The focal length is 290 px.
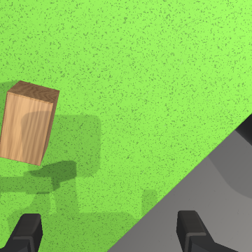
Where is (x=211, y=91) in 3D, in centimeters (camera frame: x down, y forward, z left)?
(-3.0, 25.6, -7.5)

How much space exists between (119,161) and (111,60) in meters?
0.096

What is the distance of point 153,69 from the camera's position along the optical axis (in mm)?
244

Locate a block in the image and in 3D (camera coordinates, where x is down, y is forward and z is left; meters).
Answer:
[27,122], at (-0.002, 0.214, 0.074)

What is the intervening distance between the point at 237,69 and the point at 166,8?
8.0cm

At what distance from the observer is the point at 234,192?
2.203ft

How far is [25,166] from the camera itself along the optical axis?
0.270m

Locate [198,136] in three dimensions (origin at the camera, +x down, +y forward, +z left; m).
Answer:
(0.010, 0.271, -0.067)

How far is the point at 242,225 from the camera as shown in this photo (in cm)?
59.8

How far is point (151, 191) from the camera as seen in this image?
0.291 meters

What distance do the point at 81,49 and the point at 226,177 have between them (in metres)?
0.595

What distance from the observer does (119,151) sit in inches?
10.67

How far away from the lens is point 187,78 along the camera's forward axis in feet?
0.818

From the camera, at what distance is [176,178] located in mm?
287
